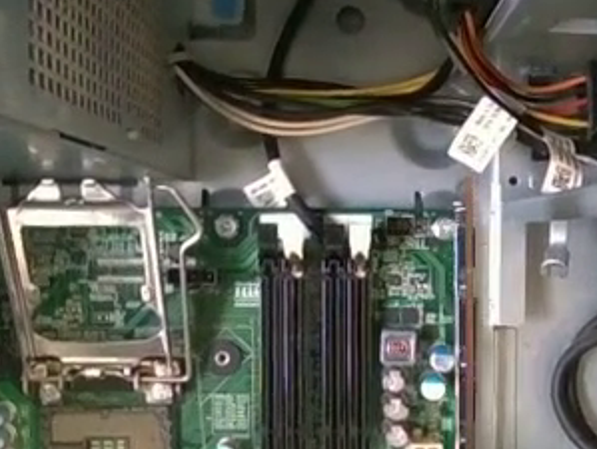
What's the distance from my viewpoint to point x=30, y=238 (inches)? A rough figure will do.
~10 in

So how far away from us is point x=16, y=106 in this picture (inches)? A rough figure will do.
~5 in

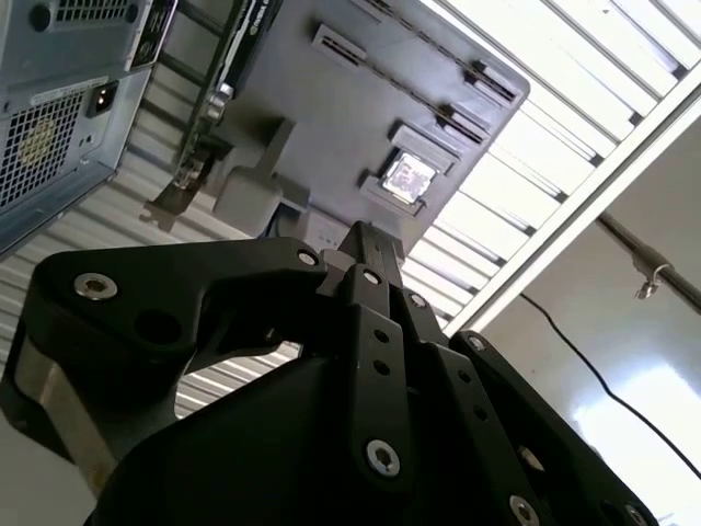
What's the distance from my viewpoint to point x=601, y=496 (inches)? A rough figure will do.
~3 in

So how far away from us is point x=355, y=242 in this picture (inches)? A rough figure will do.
~6 in

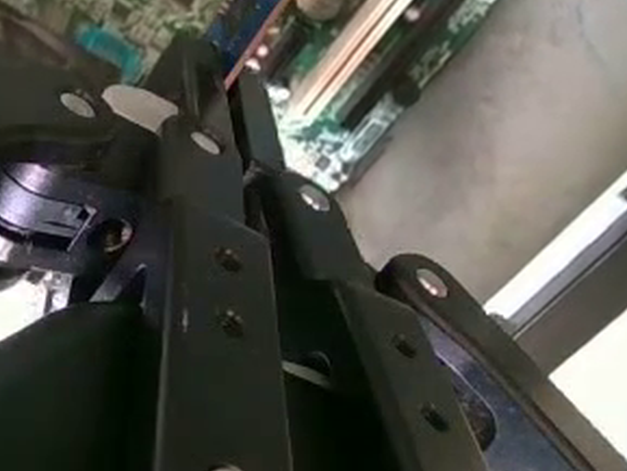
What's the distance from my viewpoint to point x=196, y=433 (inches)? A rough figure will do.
~3 in

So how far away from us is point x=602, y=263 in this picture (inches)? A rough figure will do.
~9 in

